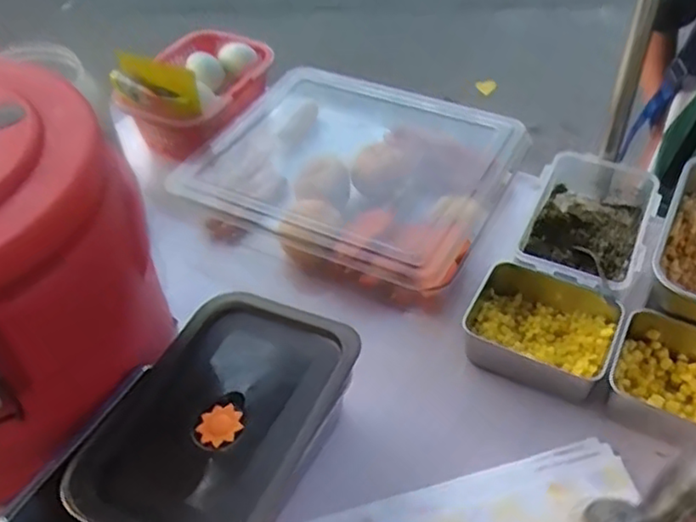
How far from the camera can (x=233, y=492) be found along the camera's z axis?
498mm

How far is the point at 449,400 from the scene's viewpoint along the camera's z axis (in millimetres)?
637

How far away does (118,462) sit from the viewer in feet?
1.729

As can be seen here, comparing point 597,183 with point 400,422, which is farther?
point 597,183

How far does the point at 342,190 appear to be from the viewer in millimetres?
793

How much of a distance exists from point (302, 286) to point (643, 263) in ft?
1.211

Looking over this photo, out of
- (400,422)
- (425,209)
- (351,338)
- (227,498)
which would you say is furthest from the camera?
(425,209)

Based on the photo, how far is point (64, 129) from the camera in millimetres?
546

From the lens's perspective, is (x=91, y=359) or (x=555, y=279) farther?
(x=555, y=279)

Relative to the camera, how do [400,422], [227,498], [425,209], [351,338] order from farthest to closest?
[425,209]
[400,422]
[351,338]
[227,498]

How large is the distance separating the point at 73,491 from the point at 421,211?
0.459m

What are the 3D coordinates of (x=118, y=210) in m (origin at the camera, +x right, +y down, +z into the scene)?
(-0.176, -0.039, 0.525)

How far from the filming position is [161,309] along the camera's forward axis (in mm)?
602

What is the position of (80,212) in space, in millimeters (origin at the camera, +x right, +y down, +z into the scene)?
(-180, -32, 462)

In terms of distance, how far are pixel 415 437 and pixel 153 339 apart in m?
0.253

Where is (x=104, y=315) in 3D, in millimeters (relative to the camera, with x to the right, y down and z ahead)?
(-187, 42, 527)

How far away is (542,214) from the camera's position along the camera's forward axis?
75.7cm

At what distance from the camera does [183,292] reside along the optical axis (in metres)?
0.860

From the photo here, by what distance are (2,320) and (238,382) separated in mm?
186

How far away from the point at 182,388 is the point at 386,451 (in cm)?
19.1

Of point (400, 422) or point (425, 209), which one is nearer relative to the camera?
point (400, 422)

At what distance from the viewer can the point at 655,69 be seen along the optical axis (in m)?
0.973

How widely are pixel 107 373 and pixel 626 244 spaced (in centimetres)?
53.1
